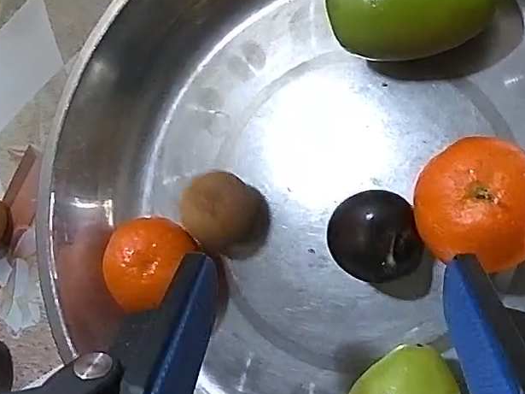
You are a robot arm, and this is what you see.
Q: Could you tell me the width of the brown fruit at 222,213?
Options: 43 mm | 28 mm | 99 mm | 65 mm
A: 28 mm
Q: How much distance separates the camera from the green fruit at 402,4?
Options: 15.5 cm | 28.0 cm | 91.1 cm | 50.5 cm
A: 15.5 cm
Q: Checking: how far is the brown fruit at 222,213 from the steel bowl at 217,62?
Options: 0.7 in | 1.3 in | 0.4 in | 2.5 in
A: 2.5 in
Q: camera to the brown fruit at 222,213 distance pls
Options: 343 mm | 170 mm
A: 170 mm
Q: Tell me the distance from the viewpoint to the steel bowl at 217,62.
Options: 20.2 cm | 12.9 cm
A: 20.2 cm
